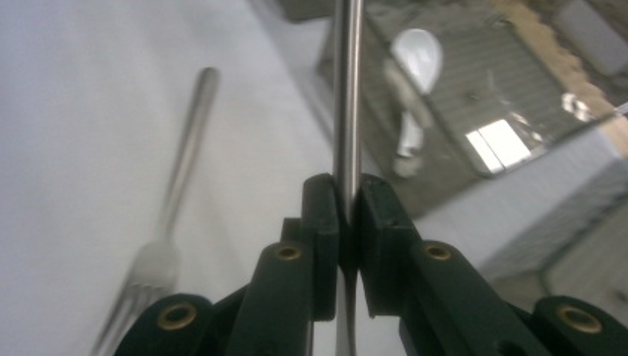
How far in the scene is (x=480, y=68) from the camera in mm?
318

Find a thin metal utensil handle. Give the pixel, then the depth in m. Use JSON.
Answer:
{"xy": [346, 89], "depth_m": 0.084}

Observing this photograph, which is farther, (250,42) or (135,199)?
(250,42)

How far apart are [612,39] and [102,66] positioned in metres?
0.43

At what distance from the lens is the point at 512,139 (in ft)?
0.94

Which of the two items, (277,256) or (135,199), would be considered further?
(135,199)

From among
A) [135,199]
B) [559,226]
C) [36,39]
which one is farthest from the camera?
[559,226]

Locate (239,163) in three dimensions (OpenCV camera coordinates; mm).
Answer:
(-50, -10, 218)

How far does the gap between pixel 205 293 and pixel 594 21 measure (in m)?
0.41

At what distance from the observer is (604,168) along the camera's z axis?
30.3cm

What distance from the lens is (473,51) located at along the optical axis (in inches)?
12.81

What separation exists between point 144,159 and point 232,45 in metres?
0.12

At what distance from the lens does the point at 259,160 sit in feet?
0.73

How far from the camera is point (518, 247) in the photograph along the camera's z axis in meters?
0.24

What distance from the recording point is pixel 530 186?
27.2cm

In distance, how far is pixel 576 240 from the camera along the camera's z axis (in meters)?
0.26

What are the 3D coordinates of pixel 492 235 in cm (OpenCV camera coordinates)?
(13.4, 4.3, 24.2)

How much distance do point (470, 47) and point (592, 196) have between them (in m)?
0.18
